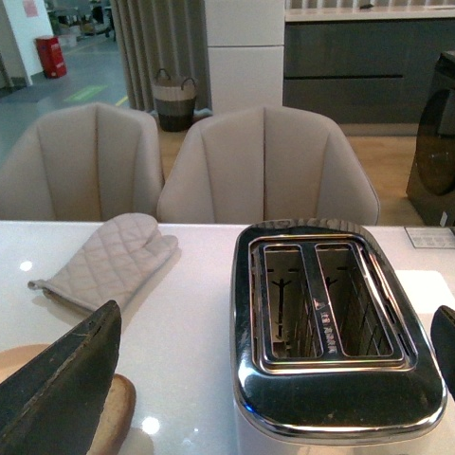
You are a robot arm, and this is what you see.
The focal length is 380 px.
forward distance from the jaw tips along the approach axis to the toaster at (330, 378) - 9.8 cm
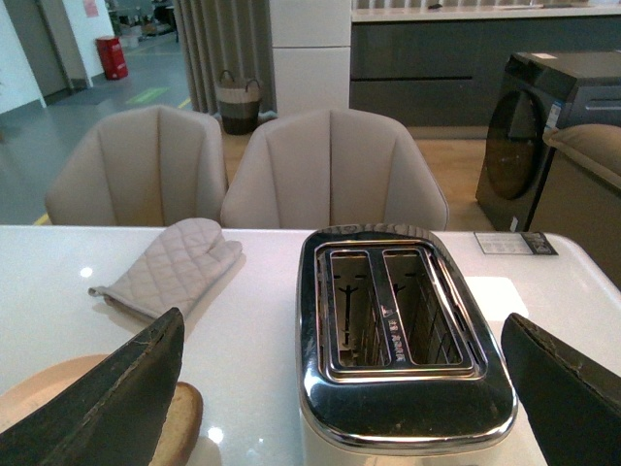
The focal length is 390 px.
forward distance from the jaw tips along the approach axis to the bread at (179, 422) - 16.1 cm
